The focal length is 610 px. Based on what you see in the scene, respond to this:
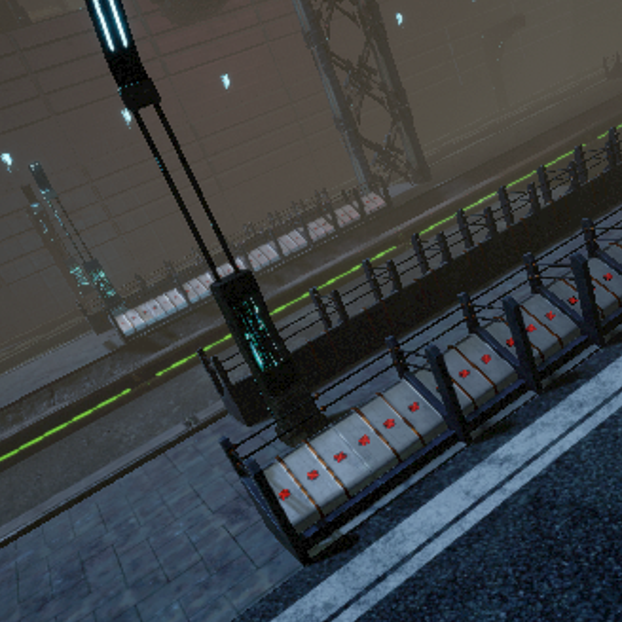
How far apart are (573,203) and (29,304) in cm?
2768

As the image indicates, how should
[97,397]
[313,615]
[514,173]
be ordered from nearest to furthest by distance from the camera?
[313,615]
[97,397]
[514,173]

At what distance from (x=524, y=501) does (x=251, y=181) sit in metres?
32.8

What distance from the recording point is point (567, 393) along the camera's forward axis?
6917mm

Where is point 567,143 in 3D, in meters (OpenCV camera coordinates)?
(10.32, -6.55, 24.31)

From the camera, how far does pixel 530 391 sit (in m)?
7.25

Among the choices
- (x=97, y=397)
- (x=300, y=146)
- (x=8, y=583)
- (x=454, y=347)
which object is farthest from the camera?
(x=300, y=146)

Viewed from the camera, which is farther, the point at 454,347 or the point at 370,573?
the point at 454,347

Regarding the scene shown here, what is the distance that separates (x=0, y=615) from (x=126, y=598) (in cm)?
200

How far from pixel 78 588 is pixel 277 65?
33926 millimetres

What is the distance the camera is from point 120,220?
33688 mm

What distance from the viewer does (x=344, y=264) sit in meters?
20.8

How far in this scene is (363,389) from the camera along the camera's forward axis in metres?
9.43

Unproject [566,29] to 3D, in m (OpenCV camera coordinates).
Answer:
(18.63, -19.96, 45.31)

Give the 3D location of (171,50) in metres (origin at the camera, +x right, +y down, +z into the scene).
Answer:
(-6.77, -12.87, 34.27)

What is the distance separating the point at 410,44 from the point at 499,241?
3206cm

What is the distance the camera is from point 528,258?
26.5 ft

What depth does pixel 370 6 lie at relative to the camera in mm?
24171

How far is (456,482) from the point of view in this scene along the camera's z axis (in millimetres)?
6213

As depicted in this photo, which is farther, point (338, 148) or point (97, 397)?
point (338, 148)

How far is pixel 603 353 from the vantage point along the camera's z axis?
7425mm

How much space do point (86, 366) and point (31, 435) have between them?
2.82 meters

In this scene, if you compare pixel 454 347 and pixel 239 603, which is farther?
pixel 454 347
